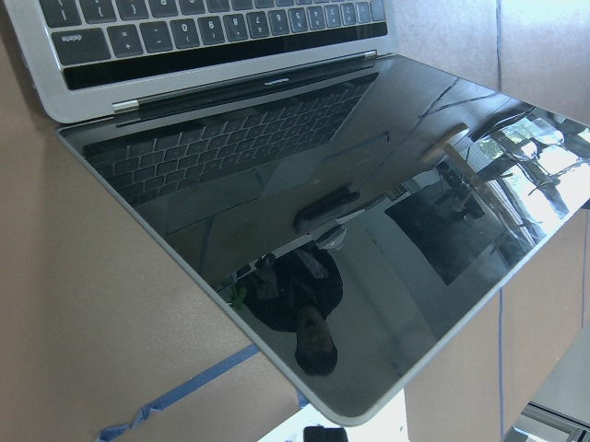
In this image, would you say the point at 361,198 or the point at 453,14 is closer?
the point at 361,198

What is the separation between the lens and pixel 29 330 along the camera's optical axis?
231mm

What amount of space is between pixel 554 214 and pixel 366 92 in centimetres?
15.2

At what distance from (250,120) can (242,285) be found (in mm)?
132

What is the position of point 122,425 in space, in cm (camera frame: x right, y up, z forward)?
(-11.0, -12.8, 27.1)

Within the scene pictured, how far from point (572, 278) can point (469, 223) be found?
85.4 centimetres

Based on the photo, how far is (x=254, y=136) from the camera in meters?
0.237

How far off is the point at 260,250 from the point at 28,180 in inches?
5.58

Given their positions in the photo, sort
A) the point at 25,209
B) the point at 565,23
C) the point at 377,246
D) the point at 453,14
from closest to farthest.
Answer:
the point at 377,246 < the point at 25,209 < the point at 453,14 < the point at 565,23

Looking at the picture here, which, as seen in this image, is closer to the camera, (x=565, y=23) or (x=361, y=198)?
(x=361, y=198)

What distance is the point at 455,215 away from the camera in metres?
0.189

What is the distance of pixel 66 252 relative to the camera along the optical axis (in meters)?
0.238

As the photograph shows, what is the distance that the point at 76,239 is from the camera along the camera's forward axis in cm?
24.1

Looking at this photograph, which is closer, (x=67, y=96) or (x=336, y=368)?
(x=336, y=368)

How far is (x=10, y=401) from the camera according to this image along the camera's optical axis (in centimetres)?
22.8

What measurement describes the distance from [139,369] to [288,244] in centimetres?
16.7

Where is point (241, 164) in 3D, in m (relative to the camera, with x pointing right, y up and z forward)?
(-0.026, 0.029, 0.213)

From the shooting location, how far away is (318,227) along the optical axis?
0.580ft

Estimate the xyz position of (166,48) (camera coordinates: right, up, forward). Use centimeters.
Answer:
(-7.7, 10.5, 25.6)

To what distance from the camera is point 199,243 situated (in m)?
0.165

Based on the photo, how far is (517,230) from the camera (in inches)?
7.21

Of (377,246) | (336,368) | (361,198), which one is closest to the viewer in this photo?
(336,368)

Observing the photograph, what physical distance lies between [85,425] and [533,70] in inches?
27.64
